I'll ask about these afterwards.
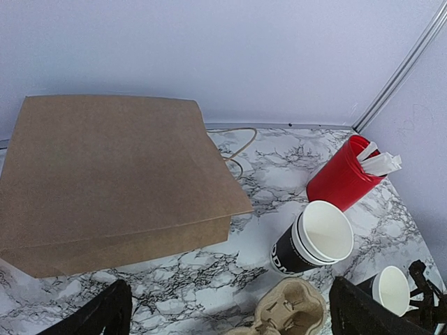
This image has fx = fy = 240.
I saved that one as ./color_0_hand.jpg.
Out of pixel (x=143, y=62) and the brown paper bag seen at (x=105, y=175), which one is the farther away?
pixel (x=143, y=62)
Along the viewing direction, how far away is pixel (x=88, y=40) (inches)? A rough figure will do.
about 12 inches
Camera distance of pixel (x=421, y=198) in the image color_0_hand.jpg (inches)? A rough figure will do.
about 24 inches
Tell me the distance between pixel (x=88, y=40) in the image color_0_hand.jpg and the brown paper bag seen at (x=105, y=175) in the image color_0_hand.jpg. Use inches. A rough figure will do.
about 9 inches
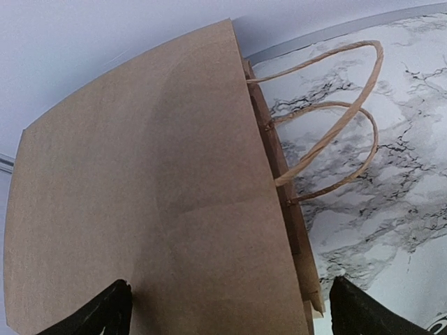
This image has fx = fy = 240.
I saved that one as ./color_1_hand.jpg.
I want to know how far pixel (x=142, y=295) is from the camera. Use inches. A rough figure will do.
about 4 inches
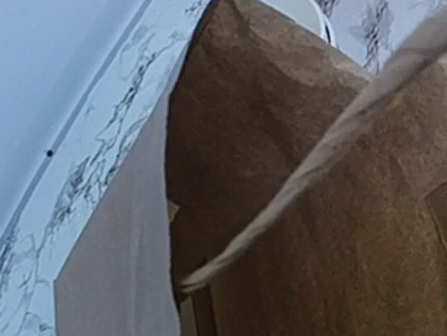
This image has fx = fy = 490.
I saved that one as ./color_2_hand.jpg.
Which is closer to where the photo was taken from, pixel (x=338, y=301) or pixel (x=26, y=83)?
pixel (x=338, y=301)
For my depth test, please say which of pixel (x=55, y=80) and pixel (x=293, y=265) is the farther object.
pixel (x=55, y=80)
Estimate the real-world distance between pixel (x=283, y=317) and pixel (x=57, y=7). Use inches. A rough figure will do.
about 20 inches
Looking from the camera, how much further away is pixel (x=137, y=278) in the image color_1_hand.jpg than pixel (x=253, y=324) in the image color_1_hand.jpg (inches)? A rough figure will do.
about 1 inch
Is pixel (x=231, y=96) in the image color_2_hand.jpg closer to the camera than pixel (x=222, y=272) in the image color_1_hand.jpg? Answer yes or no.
no
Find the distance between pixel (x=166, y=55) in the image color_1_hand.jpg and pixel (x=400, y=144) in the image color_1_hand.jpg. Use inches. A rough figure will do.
about 8 inches
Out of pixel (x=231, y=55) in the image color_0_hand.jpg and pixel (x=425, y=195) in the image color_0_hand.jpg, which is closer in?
pixel (x=231, y=55) in the image color_0_hand.jpg
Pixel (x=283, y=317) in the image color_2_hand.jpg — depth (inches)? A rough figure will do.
about 7 inches
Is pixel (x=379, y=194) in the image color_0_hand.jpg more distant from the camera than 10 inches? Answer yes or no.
yes
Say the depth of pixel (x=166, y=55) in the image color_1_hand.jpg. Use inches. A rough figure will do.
about 7 inches
